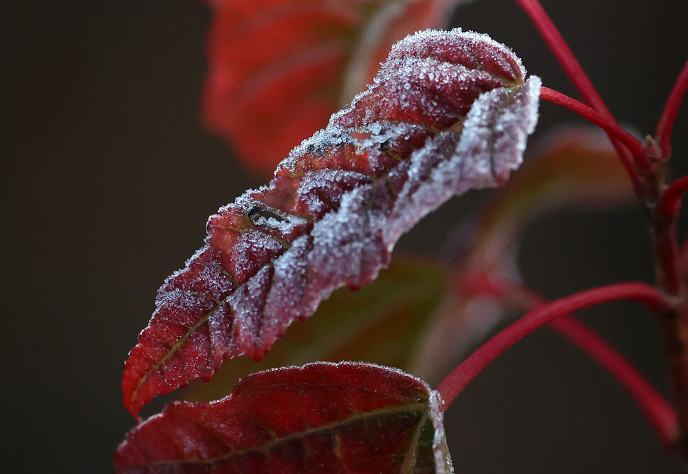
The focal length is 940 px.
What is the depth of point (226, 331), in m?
0.094
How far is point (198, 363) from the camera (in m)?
0.094
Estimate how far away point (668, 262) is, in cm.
12.0
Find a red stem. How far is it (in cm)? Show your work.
Location: (541, 320)
Edges: (437, 388), (645, 284)
Size in pixels = √((645 - 437)² + (388 - 284)²) = 233 px
Real size ≈ 2.7 cm
Depth = focal length · real size / size in pixels = 940 · 2.7 / 233 = 10.9 cm
